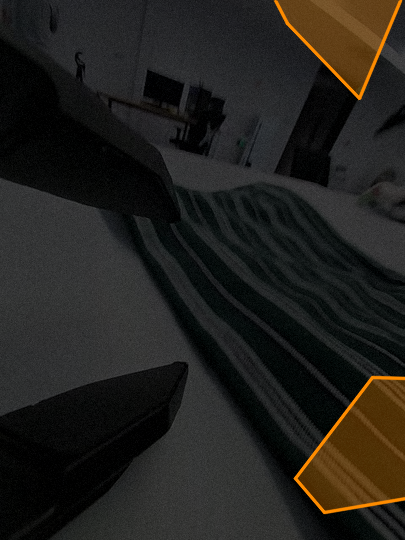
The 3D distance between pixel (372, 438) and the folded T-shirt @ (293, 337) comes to 5 cm.
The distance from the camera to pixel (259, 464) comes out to 9 cm.
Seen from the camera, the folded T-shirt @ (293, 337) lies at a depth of 13 cm.
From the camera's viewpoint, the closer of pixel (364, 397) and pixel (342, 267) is pixel (364, 397).
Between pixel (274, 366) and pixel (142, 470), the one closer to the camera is pixel (142, 470).
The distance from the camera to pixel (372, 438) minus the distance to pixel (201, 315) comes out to -5 cm.
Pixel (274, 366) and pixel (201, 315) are 5 cm apart.
